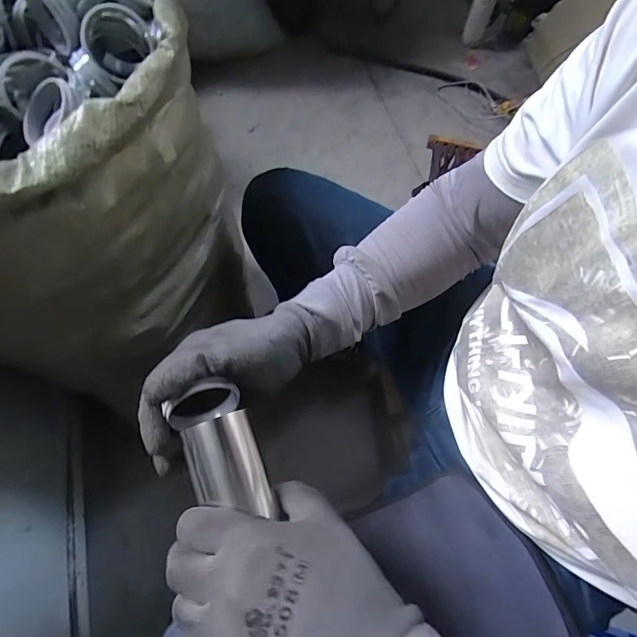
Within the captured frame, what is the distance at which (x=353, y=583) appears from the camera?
0.22 meters

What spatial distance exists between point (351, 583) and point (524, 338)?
237mm

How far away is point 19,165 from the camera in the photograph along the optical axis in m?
0.28

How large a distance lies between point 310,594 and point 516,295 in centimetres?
25.2

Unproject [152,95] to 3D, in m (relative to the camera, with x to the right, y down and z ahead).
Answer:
(-0.138, -0.185, 0.320)

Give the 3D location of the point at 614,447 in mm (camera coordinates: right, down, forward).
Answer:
(195, 85, 254)

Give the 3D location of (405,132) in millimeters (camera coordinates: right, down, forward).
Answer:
(281, -603, 1248)

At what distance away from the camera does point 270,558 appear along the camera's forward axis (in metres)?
0.22

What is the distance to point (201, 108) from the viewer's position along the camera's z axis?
106.2 centimetres

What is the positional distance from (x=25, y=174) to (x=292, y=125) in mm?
1134

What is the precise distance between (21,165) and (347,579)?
359mm

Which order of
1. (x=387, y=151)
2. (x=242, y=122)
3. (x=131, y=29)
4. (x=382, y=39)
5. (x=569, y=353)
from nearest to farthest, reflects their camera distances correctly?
(x=569, y=353)
(x=131, y=29)
(x=242, y=122)
(x=387, y=151)
(x=382, y=39)

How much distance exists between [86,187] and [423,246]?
0.30 meters

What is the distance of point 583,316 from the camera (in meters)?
0.25

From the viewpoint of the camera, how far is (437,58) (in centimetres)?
141.9

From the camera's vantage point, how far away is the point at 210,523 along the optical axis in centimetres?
23.5

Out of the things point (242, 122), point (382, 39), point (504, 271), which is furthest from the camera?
point (382, 39)

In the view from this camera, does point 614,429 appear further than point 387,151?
No

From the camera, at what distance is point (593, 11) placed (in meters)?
1.16

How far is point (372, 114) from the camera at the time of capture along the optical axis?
1301 millimetres

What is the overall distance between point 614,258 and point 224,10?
144.3cm

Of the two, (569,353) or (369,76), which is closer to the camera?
(569,353)

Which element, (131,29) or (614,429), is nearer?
(614,429)
